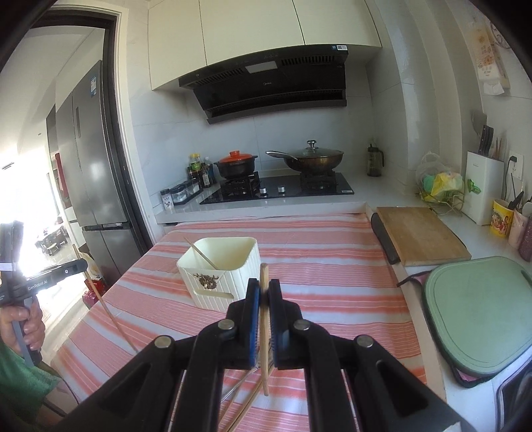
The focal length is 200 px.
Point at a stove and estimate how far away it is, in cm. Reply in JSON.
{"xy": [329, 183], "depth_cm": 93.9}
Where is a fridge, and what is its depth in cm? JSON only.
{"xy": [113, 239], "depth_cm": 110.9}
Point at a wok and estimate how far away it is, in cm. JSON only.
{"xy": [313, 159], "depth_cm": 87.0}
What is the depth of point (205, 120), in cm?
125.2
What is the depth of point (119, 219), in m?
1.004
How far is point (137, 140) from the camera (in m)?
0.828
